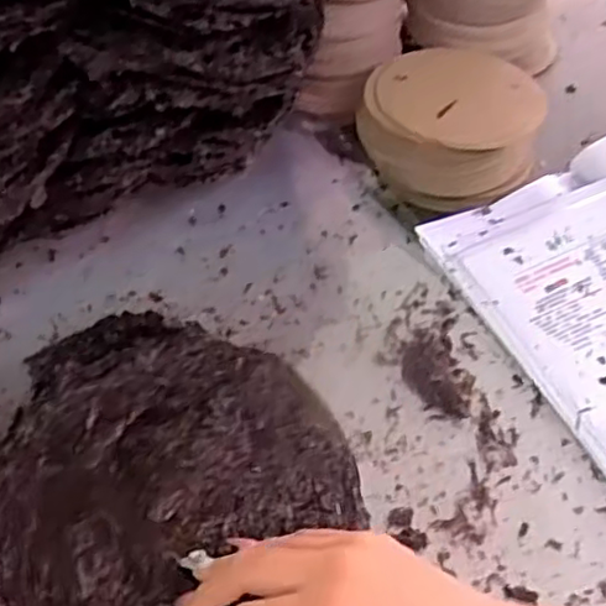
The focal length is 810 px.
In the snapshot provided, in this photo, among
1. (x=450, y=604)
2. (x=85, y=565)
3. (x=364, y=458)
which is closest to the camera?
(x=450, y=604)

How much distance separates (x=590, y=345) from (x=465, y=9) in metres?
0.358

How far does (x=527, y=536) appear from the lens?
20.89 inches

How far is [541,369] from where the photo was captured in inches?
23.99

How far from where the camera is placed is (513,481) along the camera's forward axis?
55.5 centimetres

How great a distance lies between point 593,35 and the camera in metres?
0.931

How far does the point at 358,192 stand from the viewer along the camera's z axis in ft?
2.470

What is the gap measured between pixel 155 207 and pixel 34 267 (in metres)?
0.118

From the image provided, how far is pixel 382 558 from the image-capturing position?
0.350m

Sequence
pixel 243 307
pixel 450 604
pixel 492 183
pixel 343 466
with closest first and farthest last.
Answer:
pixel 450 604, pixel 343 466, pixel 243 307, pixel 492 183

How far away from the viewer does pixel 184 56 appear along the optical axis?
1.895 ft

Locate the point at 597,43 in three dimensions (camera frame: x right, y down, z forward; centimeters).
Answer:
(33.3, -29.3, 92.4)

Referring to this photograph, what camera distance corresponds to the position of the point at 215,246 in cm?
68.5

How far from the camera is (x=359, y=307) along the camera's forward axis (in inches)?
25.57

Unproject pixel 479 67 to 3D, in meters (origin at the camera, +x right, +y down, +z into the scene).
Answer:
(0.163, -0.218, 0.753)

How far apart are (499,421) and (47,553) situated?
0.331 metres

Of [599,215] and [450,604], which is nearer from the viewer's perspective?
[450,604]

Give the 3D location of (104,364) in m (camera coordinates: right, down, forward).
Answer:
(-0.115, 0.035, 0.465)

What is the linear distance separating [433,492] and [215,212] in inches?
12.25

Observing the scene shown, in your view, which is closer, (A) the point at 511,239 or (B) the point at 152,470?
(B) the point at 152,470

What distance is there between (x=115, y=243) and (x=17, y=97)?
182mm

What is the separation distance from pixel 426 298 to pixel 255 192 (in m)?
0.186

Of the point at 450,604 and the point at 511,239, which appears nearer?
the point at 450,604
